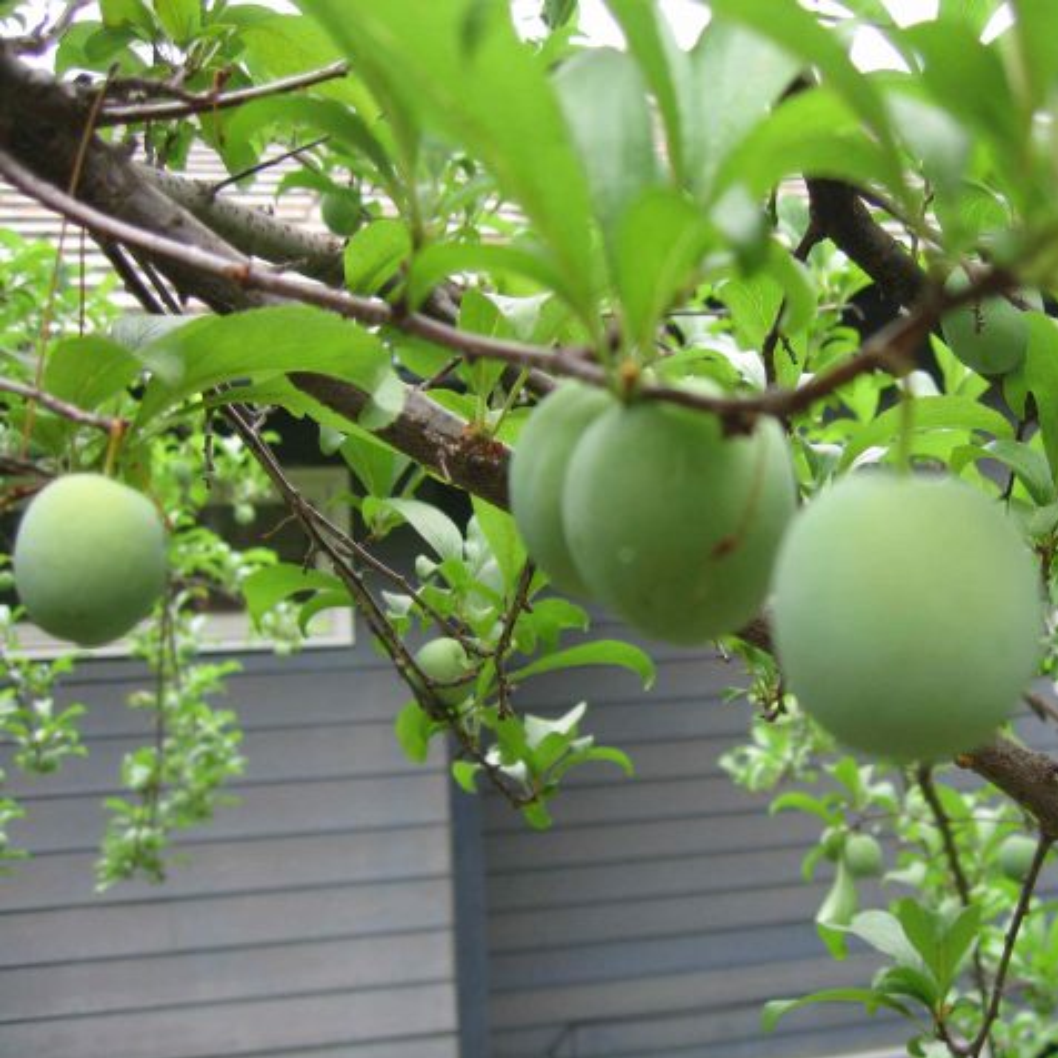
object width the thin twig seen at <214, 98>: 0.4cm
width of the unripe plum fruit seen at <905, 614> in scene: 4.2cm
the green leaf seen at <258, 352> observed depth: 39.7cm
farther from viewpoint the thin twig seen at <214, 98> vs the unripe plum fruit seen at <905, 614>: The thin twig
